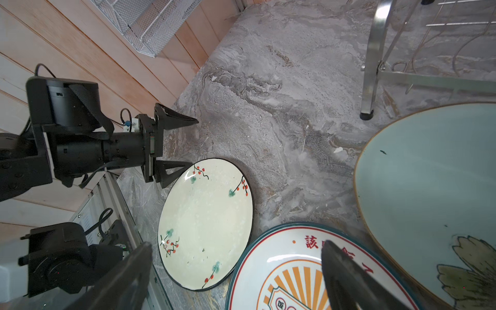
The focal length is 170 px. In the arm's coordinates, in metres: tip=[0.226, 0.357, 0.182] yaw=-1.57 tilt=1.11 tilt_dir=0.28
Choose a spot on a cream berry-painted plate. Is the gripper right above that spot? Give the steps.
Cream berry-painted plate: at (205, 224)
Spot straight below the gripper: (301, 263)
Error right in the picture ≈ -0.156 m
Error up in the picture ≈ 0.057 m
Picture right, in the arm's axes = (cos(yaw), sin(yaw)) = (cos(-1.57), sin(-1.57)) = (0.001, -1.000)
Picture up, in the arm's axes = (-sin(yaw), cos(yaw)) = (1.000, 0.001)
Move = error right × picture right + error up × picture up = -0.156 × (0.001, -1.000) + 0.057 × (1.000, 0.001) = (0.057, 0.156) m
Goal = tip + move = (0.226, 0.357) + (0.057, 0.156) = (0.283, 0.513) m
Length of the move = √(0.057² + 0.156²) = 0.166 m
Lined up (within 0.02 m)? 0.166 ≥ 0.02, so no
